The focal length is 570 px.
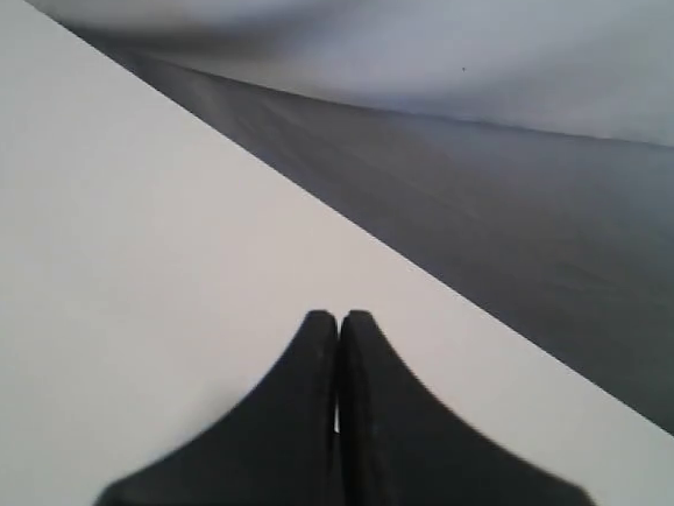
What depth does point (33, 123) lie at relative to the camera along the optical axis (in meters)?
0.585

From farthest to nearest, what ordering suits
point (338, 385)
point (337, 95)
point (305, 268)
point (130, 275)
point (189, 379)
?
point (337, 95), point (305, 268), point (130, 275), point (189, 379), point (338, 385)

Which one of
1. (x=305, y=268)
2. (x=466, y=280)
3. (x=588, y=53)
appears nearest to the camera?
(x=305, y=268)

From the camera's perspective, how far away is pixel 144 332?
18.64 inches

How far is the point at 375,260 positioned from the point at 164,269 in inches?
7.95

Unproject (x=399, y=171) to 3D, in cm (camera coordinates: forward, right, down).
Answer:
(88.4, 9.8, -12.6)

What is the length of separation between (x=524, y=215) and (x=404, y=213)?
197 mm

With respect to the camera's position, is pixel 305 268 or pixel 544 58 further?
pixel 544 58

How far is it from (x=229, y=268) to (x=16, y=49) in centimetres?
38.2

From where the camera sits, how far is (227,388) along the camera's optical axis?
46.1 cm

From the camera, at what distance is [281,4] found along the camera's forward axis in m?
0.747

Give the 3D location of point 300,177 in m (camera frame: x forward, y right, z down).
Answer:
(0.961, -0.061, -0.127)

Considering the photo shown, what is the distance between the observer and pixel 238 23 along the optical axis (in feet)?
2.637

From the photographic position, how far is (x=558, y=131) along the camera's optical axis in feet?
2.301

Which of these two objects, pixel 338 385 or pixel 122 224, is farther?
pixel 122 224

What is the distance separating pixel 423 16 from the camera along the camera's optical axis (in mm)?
687

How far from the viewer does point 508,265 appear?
0.891 meters

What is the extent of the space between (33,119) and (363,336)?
1.963 feet

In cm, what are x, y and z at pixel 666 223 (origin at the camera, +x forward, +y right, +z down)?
(71.2, 40.3, -3.7)

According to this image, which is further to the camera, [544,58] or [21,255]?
[544,58]

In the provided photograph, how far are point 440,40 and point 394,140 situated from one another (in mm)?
185

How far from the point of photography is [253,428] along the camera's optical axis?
73mm

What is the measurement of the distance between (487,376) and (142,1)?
70.9 centimetres
